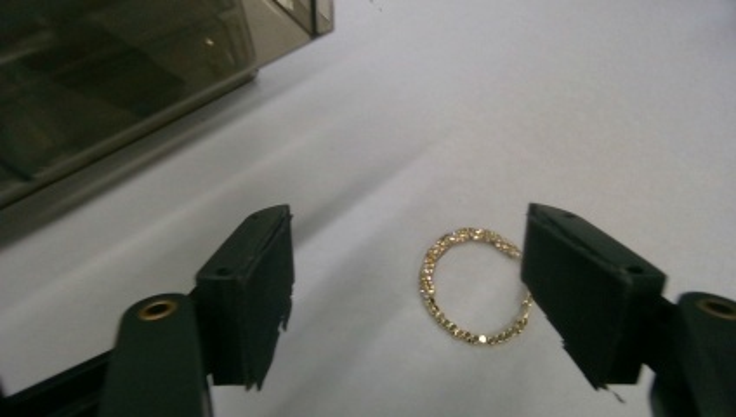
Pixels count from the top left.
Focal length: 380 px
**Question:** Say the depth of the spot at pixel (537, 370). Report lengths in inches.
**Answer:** ~5.1 inches.

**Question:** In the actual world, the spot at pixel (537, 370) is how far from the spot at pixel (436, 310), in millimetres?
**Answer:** ~40 millimetres.

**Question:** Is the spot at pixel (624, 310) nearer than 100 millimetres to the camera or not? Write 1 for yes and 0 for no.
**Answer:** 1

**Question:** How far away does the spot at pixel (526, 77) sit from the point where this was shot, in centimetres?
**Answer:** ~19.8 centimetres.

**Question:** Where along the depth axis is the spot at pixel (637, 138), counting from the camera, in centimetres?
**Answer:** ~18.2 centimetres.

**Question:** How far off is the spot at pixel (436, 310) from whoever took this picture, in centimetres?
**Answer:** ~13.8 centimetres.

